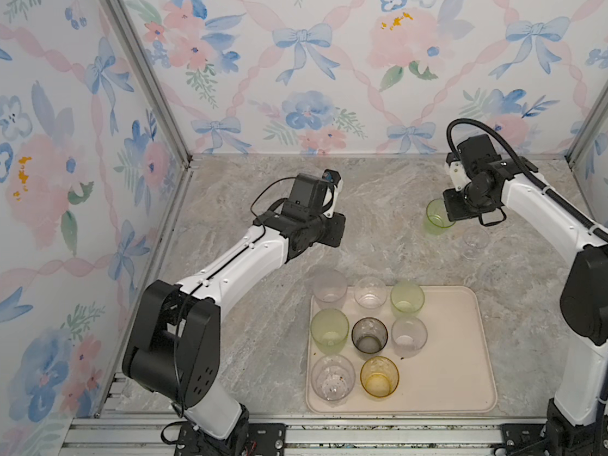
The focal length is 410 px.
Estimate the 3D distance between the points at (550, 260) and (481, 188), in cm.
45.0
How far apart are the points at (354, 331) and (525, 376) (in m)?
0.370
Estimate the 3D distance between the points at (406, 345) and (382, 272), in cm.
18.6
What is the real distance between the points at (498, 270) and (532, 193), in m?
0.419
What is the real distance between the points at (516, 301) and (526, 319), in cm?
4.6
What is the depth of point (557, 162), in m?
1.246
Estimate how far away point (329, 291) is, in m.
0.945
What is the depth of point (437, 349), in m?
0.866
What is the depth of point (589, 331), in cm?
53.5
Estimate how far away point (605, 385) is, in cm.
59.7
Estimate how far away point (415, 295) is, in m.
0.874
